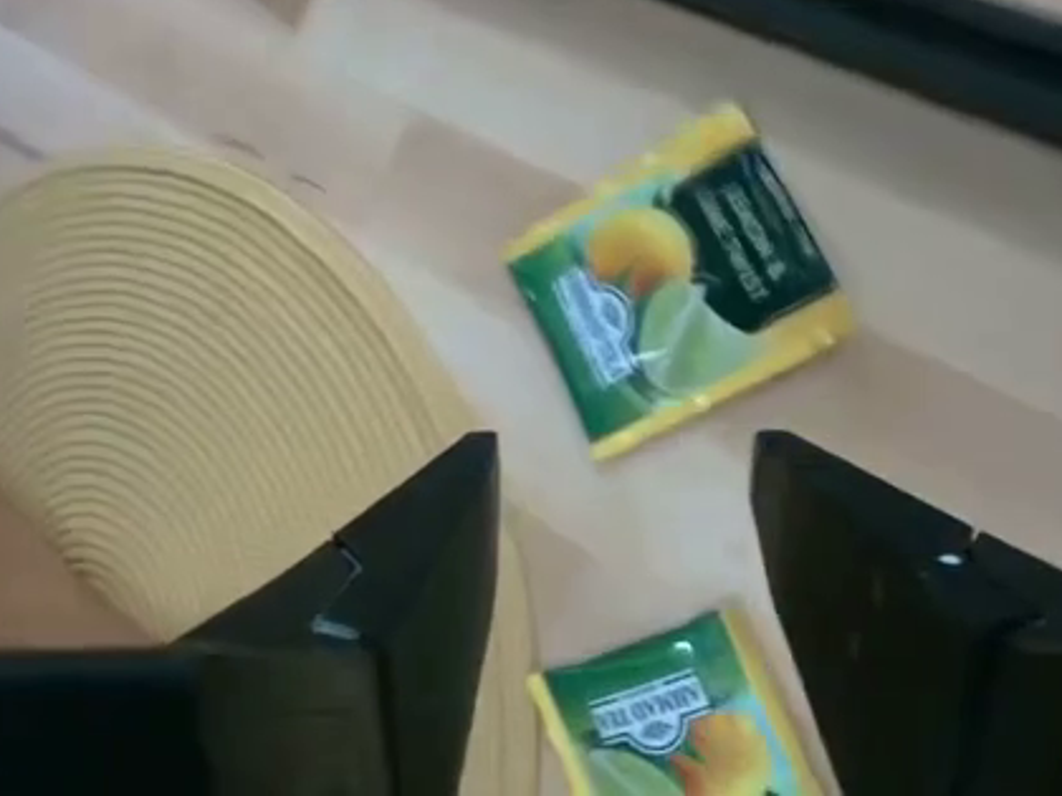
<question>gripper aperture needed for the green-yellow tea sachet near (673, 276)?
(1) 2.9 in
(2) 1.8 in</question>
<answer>(1) 2.9 in</answer>
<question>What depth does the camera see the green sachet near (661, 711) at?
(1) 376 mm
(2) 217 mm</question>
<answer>(2) 217 mm</answer>
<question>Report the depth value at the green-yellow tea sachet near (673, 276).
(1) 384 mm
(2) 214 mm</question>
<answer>(2) 214 mm</answer>
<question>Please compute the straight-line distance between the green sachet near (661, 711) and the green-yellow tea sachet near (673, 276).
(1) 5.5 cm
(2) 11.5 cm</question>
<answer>(2) 11.5 cm</answer>
